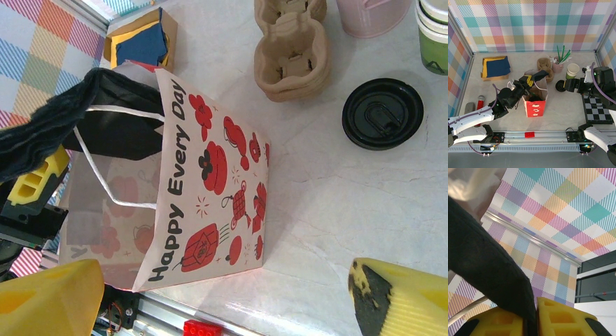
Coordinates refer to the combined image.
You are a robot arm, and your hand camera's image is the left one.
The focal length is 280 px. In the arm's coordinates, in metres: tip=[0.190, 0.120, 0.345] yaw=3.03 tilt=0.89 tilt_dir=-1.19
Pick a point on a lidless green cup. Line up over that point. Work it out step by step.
Lidless green cup: pixel (434, 49)
Going straight down, the gripper lands at: (350, 256)
Error right in the picture ≈ 0.124 m
Error up in the picture ≈ 0.220 m
Picture right, in the arm's axes = (cos(yaw), sin(yaw)) = (cos(3.03), sin(3.03)) = (-0.994, 0.111)
Picture up, in the arm's axes = (-sin(yaw), cos(yaw)) = (-0.111, -0.994)
Move = error right × picture right + error up × picture up = 0.124 × (-0.994, 0.111) + 0.220 × (-0.111, -0.994) = (-0.148, -0.205) m
Target = tip + move = (0.190, 0.120) + (-0.148, -0.205) = (0.042, -0.085) m
Length of the move = √((-0.148)² + (-0.205)²) = 0.253 m
Already lined up (within 0.02 m)? 0.253 ≥ 0.02, so no
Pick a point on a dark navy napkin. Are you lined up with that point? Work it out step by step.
Dark navy napkin: pixel (41, 135)
Going straight down, the gripper lands at: (350, 256)
Error right in the picture ≈ -0.124 m
Error up in the picture ≈ 0.075 m
Picture right, in the arm's axes = (cos(yaw), sin(yaw)) = (cos(3.03), sin(3.03)) = (-0.994, 0.111)
Picture up, in the arm's axes = (-sin(yaw), cos(yaw)) = (-0.111, -0.994)
Move = error right × picture right + error up × picture up = -0.124 × (-0.994, 0.111) + 0.075 × (-0.111, -0.994) = (0.115, -0.088) m
Target = tip + move = (0.190, 0.120) + (0.115, -0.088) = (0.305, 0.032) m
Length of the move = √(0.115² + (-0.088)²) = 0.145 m
Lined up (within 0.02 m)? 0.145 ≥ 0.02, so no
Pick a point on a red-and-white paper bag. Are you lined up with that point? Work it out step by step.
Red-and-white paper bag: pixel (210, 175)
Going straight down, the gripper lands at: (350, 256)
Error right in the picture ≈ -0.100 m
Error up in the picture ≈ 0.082 m
Picture right, in the arm's axes = (cos(yaw), sin(yaw)) = (cos(3.03), sin(3.03)) = (-0.994, 0.111)
Picture up, in the arm's axes = (-sin(yaw), cos(yaw)) = (-0.111, -0.994)
Move = error right × picture right + error up × picture up = -0.100 × (-0.994, 0.111) + 0.082 × (-0.111, -0.994) = (0.090, -0.093) m
Target = tip + move = (0.190, 0.120) + (0.090, -0.093) = (0.280, 0.027) m
Length of the move = √(0.090² + (-0.093)²) = 0.129 m
Lined up (within 0.02 m)? 0.129 ≥ 0.02, so no
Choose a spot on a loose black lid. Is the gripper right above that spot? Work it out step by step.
Loose black lid: pixel (382, 113)
Going straight down, the gripper lands at: (350, 256)
Error right in the picture ≈ 0.067 m
Error up in the picture ≈ 0.181 m
Picture right, in the arm's axes = (cos(yaw), sin(yaw)) = (cos(3.03), sin(3.03)) = (-0.994, 0.111)
Picture up, in the arm's axes = (-sin(yaw), cos(yaw)) = (-0.111, -0.994)
Move = error right × picture right + error up × picture up = 0.067 × (-0.994, 0.111) + 0.181 × (-0.111, -0.994) = (-0.087, -0.172) m
Target = tip + move = (0.190, 0.120) + (-0.087, -0.172) = (0.103, -0.052) m
Length of the move = √((-0.087)² + (-0.172)²) = 0.193 m
Lined up (within 0.02 m)? 0.193 ≥ 0.02, so no
